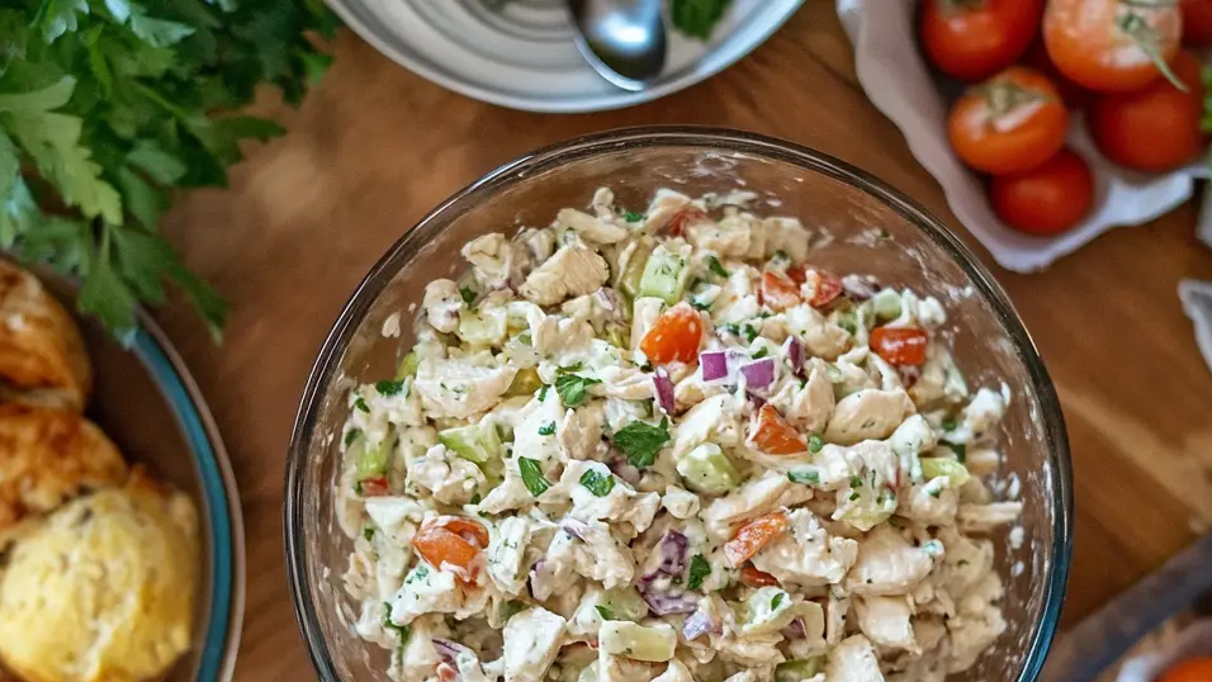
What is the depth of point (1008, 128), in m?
0.729
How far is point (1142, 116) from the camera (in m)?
0.741
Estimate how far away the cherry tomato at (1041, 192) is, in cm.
73.8
